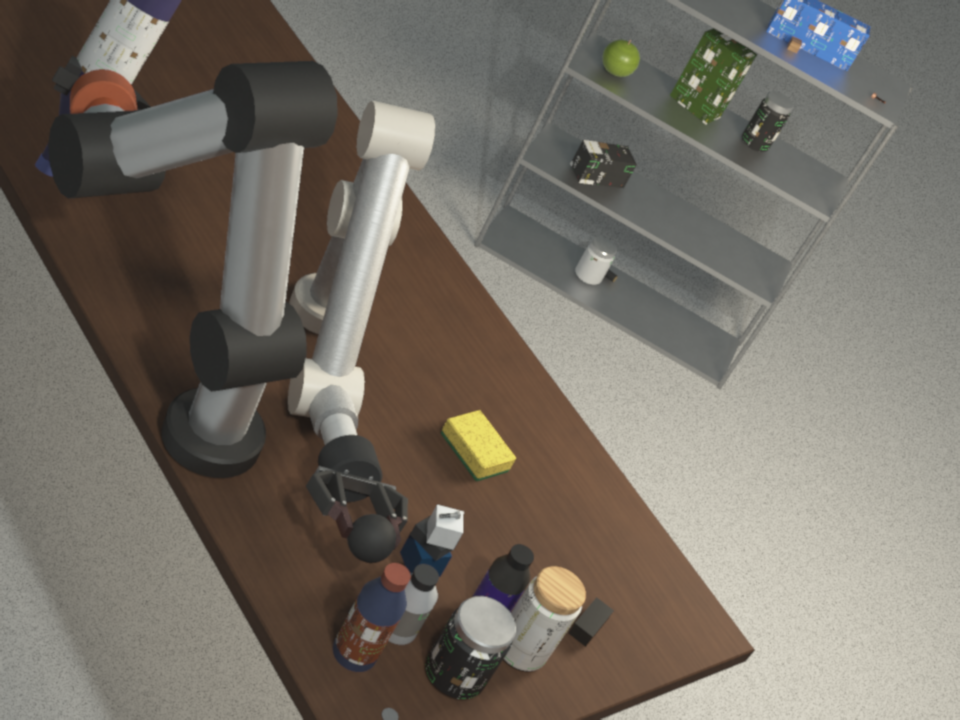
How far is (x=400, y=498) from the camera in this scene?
1.994 m

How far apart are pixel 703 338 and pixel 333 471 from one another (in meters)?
1.874

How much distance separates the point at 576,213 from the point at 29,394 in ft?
4.869

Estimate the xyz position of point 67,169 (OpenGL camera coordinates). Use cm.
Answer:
(-47.0, 21.7, -187.2)

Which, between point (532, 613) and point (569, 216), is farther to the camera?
point (569, 216)

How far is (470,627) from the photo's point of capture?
1851 millimetres

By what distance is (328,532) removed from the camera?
2.016 metres

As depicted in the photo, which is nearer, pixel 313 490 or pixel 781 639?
pixel 313 490

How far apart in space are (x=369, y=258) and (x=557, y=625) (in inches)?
20.55

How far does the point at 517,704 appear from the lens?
1.938 metres

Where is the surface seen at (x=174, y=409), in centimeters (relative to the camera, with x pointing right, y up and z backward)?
(-37.5, -6.1, -201.6)

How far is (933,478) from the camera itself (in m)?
3.671

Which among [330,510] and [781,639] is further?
[781,639]

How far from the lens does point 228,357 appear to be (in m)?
1.871

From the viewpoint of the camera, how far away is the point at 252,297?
6.144 ft

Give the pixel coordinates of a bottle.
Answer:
(416, 603)

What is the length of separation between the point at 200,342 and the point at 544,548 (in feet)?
1.745

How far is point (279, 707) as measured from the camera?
8.584 ft

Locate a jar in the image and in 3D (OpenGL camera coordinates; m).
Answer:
(471, 647), at (-0.010, -0.323, -1.848)
